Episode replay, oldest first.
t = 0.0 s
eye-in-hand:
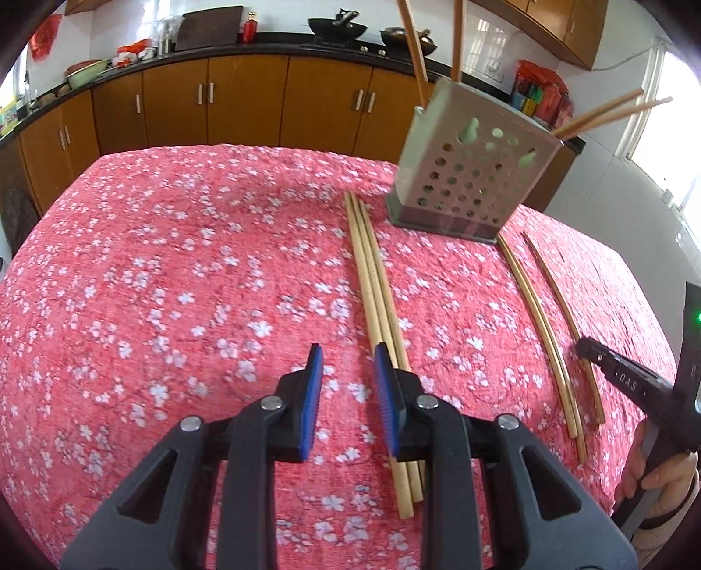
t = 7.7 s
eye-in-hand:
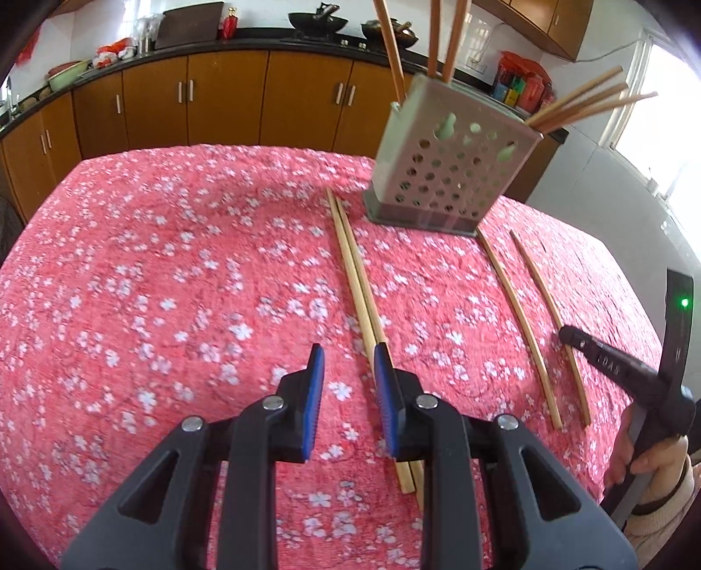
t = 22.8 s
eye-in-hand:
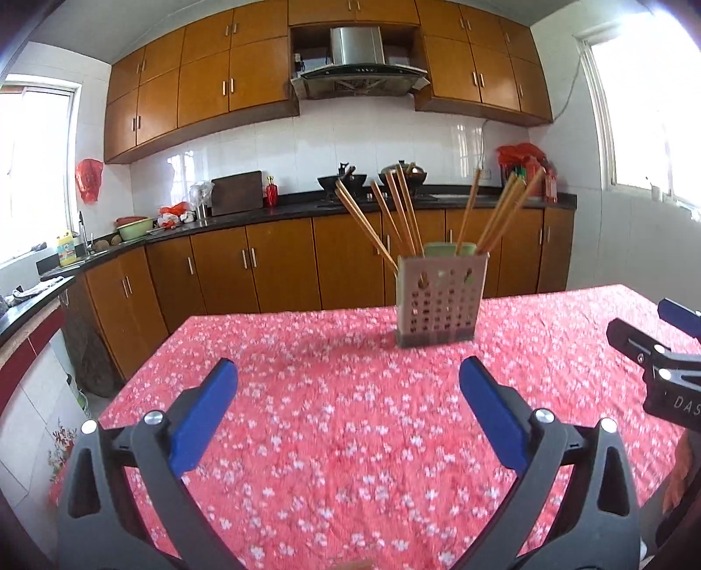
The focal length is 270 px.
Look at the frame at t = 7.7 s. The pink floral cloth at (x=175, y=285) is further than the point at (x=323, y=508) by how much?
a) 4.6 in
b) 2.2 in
b
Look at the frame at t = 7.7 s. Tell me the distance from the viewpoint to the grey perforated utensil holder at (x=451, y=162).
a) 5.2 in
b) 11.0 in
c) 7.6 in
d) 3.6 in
c
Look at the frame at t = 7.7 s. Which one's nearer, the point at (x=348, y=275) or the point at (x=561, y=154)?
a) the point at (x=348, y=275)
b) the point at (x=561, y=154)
a
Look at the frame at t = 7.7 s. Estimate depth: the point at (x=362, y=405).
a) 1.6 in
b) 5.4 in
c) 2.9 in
b
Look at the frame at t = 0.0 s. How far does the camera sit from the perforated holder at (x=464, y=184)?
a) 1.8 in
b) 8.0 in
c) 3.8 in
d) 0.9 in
b
